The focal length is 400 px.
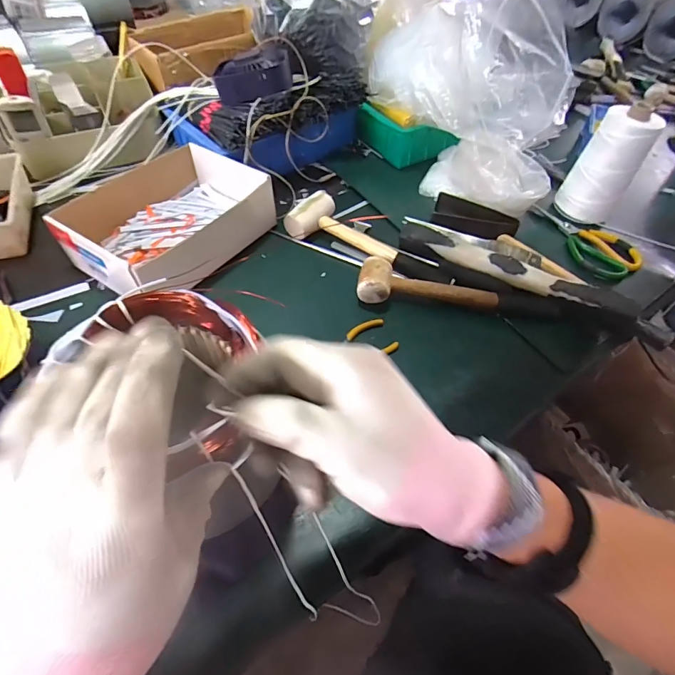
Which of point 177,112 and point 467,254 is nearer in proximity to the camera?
point 467,254

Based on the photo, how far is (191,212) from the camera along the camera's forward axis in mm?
596

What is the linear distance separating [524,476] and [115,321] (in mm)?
284

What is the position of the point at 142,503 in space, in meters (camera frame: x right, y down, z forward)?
(-0.078, 0.067, 0.165)

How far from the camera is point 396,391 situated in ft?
0.632

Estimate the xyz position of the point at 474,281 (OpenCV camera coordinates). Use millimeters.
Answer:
(188, -77, 537)

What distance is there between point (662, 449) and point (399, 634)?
2.964ft

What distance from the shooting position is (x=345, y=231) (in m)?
0.585

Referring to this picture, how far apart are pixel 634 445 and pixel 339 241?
3.214 feet

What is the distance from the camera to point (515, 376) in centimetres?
48.3

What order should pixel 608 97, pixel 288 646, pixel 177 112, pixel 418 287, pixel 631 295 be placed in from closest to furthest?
pixel 418 287 → pixel 631 295 → pixel 177 112 → pixel 288 646 → pixel 608 97

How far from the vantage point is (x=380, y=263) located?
1.700 ft

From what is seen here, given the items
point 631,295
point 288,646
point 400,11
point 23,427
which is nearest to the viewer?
point 23,427

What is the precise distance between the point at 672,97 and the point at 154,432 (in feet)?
4.587

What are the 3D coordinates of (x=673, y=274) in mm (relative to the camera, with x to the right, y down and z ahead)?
(579, -109, 663)

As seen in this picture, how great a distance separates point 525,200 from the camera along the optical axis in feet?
2.002

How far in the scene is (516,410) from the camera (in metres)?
0.455

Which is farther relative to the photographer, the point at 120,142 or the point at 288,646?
the point at 288,646

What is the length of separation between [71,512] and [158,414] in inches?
1.90

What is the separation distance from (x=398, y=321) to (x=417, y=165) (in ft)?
1.287

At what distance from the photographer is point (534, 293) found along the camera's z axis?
20.31 inches

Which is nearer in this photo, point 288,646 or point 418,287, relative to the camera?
point 418,287

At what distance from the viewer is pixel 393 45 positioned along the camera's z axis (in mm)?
688
